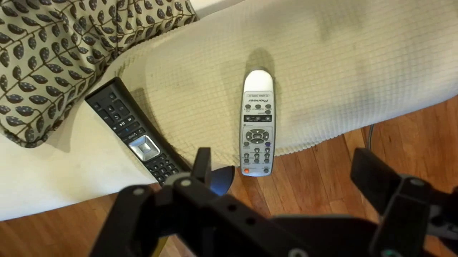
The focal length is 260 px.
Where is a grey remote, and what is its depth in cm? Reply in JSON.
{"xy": [257, 123], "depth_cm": 33.0}
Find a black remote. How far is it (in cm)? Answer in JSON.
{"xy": [137, 130], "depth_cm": 33.8}
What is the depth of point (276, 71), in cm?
32.5
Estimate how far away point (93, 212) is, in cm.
128.3
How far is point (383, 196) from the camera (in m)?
0.13
